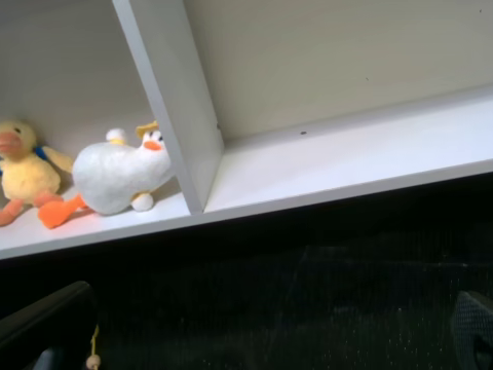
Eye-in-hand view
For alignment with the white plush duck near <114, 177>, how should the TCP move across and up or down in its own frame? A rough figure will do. 15 cm left, then 8 cm down
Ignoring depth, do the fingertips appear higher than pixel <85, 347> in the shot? yes
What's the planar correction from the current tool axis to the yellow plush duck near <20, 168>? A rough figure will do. 30 cm left, then 10 cm down
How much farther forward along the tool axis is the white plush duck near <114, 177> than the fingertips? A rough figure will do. 22 cm
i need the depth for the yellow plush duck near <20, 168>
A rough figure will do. 42 cm
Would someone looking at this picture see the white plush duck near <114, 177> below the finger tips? no
